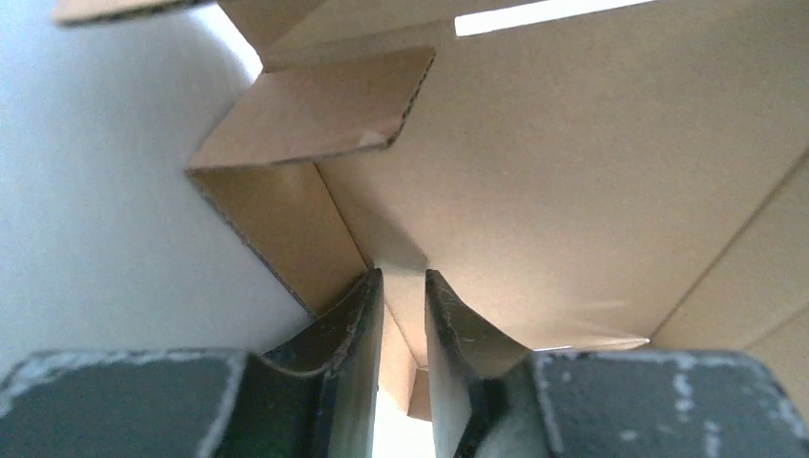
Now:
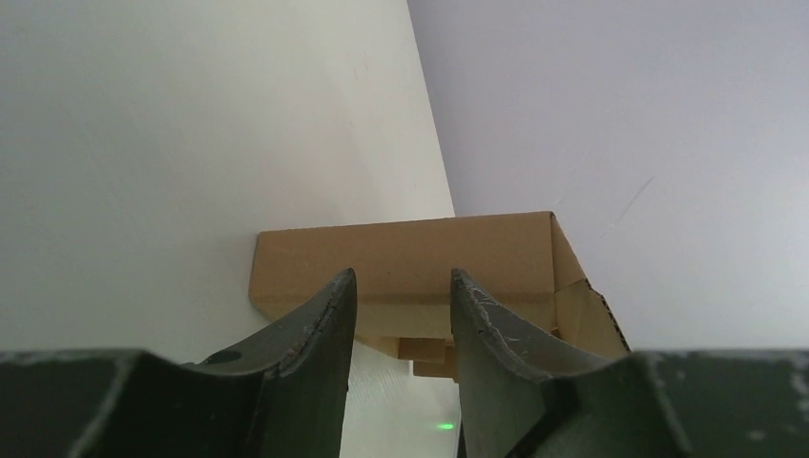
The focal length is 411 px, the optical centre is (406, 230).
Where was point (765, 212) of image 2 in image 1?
out of view
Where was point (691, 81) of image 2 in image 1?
out of view
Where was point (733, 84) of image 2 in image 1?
out of view
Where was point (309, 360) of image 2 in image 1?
on the gripper
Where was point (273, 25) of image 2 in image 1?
out of view
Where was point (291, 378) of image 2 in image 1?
on the gripper
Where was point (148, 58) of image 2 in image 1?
out of view
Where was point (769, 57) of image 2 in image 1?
out of view
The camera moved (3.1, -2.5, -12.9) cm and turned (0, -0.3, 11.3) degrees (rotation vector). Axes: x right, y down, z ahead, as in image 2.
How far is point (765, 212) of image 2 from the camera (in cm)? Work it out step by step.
Match in image 1: out of view, so can't triangulate
Estimated depth ~ 62.4 cm
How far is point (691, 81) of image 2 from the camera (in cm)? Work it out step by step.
Match in image 1: out of view, so can't triangulate
Estimated depth ~ 54.9 cm
